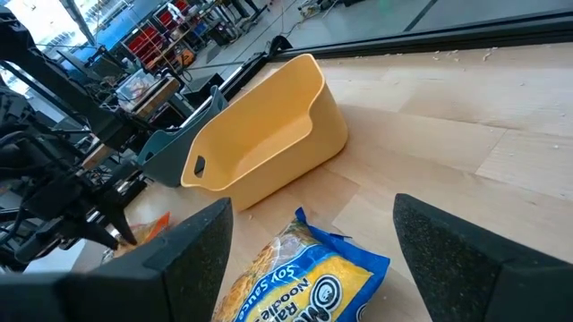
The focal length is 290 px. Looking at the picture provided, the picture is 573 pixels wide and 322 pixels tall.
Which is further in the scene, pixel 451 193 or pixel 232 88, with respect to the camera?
pixel 232 88

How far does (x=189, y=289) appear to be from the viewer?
71mm

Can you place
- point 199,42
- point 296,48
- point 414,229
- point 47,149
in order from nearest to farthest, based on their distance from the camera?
1. point 414,229
2. point 47,149
3. point 296,48
4. point 199,42

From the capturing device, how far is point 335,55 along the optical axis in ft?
1.69

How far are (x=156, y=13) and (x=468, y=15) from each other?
3.62 m

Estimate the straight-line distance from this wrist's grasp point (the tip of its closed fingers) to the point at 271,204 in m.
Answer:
0.24

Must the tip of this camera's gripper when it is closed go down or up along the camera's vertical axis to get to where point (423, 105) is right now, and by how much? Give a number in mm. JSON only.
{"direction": "up", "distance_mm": 76}

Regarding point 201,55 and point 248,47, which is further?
point 201,55

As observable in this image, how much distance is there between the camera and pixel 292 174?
33.9 cm

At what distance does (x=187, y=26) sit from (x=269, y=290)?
4.48 metres

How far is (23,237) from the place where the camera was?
1.255 feet

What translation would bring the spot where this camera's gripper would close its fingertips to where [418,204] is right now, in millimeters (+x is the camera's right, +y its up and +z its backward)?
(32, 5, 19)

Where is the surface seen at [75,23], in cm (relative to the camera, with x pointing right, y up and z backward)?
(-253.2, 167.7, -349.1)

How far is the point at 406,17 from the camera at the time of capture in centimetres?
225.4

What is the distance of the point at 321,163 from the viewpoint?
0.34m

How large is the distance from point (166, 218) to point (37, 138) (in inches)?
8.43

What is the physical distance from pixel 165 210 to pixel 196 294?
493 millimetres

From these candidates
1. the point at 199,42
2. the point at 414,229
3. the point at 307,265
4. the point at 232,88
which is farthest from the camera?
the point at 199,42

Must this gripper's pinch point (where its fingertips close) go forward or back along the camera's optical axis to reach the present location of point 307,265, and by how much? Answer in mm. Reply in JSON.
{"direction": "forward", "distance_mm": 99}

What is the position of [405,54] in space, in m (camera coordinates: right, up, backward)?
(0.163, 0.144, -0.387)

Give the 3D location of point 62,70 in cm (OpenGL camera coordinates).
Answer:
(-42.5, 17.5, -55.0)

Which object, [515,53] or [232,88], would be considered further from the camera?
[232,88]

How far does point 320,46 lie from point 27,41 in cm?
52.9

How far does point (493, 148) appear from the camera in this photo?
0.727 ft

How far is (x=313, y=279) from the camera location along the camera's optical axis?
0.20 m

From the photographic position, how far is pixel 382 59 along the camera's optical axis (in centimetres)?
41.4
